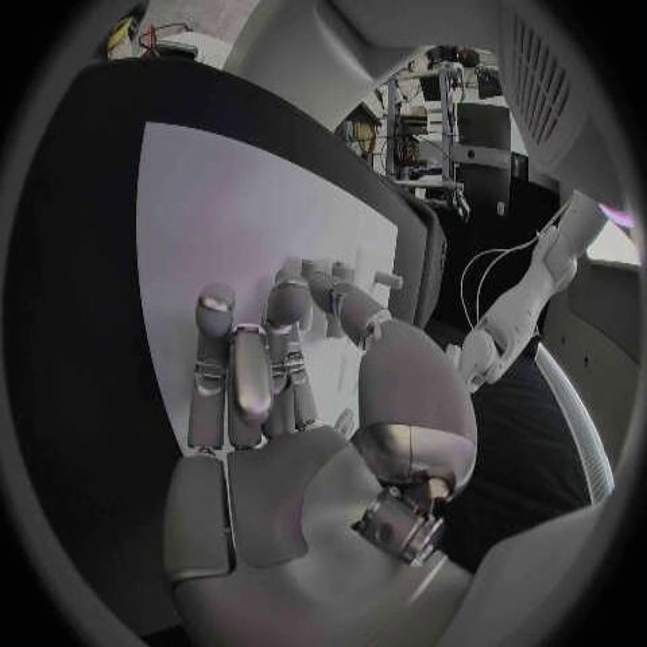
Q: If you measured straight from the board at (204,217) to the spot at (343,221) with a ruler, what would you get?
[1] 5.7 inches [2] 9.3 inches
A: 1
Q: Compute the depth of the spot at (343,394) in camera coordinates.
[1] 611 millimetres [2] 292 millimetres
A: 2
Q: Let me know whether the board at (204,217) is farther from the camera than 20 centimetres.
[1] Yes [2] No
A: 2
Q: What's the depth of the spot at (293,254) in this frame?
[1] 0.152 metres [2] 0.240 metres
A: 1
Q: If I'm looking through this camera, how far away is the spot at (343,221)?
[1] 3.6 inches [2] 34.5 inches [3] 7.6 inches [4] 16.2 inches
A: 3
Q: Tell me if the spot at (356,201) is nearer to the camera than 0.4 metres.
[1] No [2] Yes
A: 2
